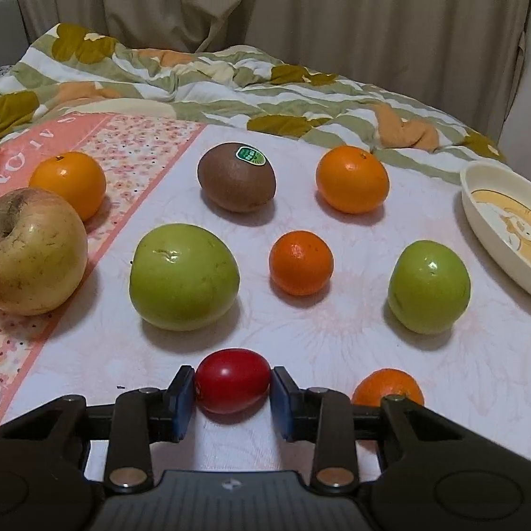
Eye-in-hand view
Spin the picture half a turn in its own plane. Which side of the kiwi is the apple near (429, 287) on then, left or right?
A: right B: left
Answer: B: left
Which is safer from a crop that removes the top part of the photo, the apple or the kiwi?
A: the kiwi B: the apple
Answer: B: the apple
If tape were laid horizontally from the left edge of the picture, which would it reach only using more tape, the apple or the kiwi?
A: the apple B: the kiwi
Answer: A: the apple
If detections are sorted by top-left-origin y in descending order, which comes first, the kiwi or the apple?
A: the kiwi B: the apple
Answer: B: the apple
